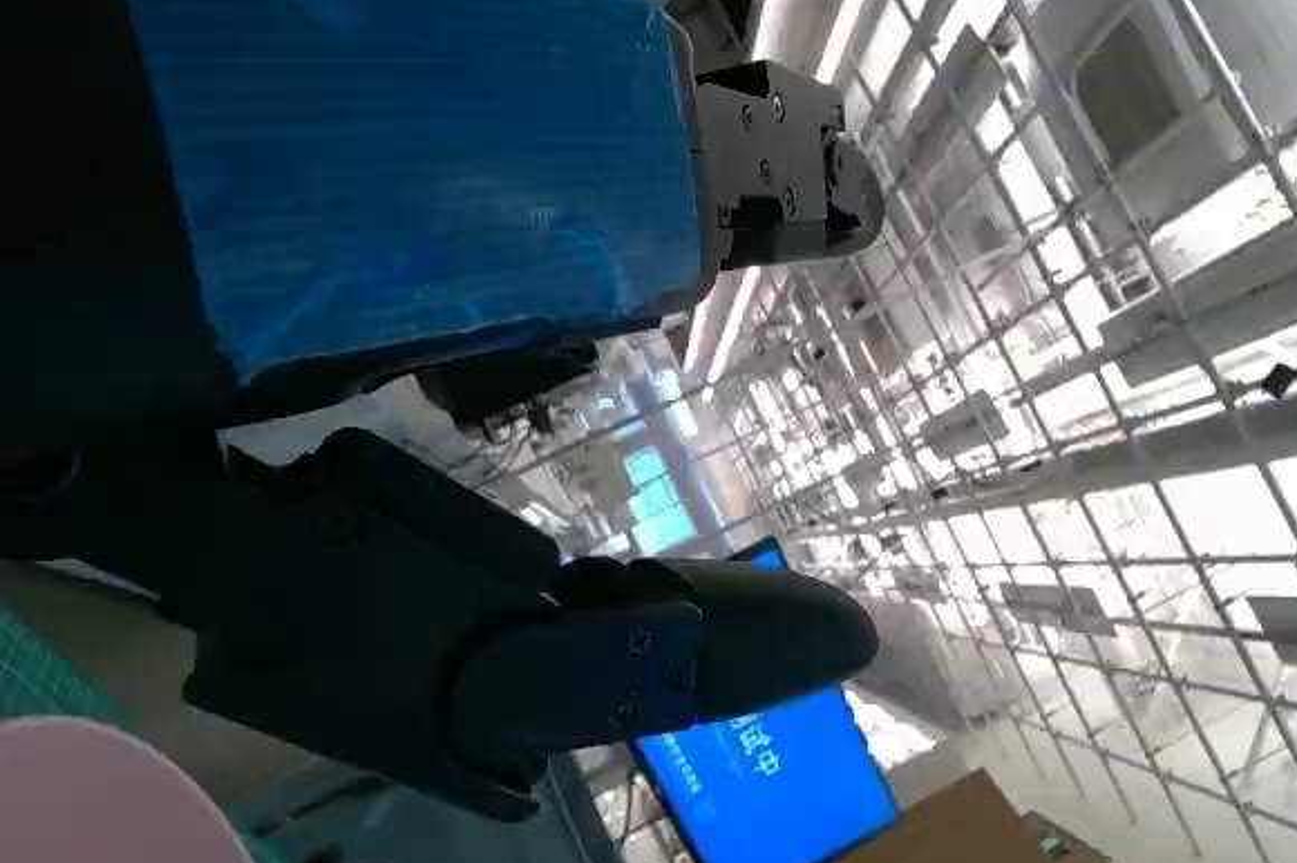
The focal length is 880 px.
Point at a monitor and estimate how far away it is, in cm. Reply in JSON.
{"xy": [772, 792], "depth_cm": 137.8}
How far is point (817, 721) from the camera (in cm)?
139.4
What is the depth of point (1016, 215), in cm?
386.9
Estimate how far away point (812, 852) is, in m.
1.400
